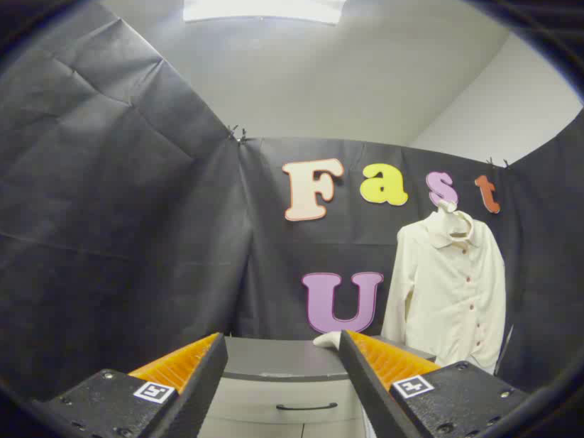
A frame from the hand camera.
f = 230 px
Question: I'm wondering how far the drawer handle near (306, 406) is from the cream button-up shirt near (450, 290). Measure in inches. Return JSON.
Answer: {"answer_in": 19.8}

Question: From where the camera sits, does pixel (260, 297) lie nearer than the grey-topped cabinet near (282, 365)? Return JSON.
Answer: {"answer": false}

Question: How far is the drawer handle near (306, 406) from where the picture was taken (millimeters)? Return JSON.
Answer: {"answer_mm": 258}

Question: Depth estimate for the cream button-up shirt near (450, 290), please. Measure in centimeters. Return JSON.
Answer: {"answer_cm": 50.6}

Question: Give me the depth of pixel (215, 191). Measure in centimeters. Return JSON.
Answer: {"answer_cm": 80.3}

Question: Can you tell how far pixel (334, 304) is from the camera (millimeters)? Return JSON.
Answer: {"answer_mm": 822}

